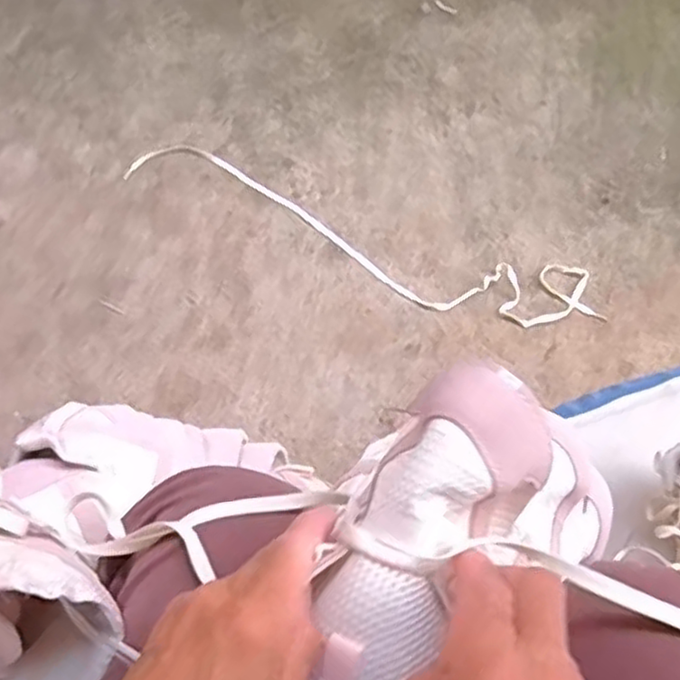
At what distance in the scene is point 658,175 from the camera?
104.7 centimetres

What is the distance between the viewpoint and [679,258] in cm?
97.6

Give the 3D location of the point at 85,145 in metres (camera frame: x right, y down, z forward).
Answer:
(-0.390, -0.299, 1.131)

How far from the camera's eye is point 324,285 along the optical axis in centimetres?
96.9

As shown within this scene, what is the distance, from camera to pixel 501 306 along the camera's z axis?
3.082ft

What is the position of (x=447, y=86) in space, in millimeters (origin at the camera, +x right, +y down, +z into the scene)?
(171, -404, 1154)

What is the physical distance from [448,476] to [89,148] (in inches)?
39.30

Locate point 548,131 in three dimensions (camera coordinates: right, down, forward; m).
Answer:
(0.319, -0.319, 1.101)

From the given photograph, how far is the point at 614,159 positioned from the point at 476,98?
9.35 inches

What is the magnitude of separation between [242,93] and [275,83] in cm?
5.4

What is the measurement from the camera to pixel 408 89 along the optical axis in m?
1.154

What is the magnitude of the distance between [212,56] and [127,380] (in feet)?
1.946

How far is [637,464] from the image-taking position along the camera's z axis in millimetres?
825

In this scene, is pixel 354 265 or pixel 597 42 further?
pixel 597 42

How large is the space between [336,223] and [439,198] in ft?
0.505

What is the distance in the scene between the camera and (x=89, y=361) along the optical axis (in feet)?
3.040

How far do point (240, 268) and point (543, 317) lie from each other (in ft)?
1.348

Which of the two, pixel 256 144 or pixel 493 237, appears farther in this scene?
pixel 256 144

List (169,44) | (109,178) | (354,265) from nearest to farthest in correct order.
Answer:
(354,265), (109,178), (169,44)

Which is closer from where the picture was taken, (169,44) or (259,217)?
(259,217)

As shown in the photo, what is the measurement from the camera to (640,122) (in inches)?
43.25

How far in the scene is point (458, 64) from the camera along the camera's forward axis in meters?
1.174

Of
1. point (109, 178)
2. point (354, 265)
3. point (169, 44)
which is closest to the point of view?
point (354, 265)
